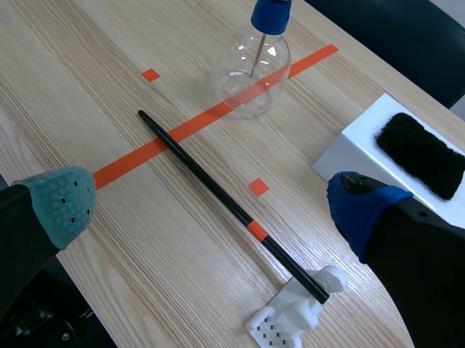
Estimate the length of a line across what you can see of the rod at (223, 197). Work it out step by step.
Actual size: about 29.5 cm
Edge pixels: (138, 112), (326, 300)
Apparent size = sqrt((326 - 138)^2 + (300 - 112)^2) = 266 px
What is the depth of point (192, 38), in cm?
44.8
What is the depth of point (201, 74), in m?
0.41
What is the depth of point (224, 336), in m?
0.26
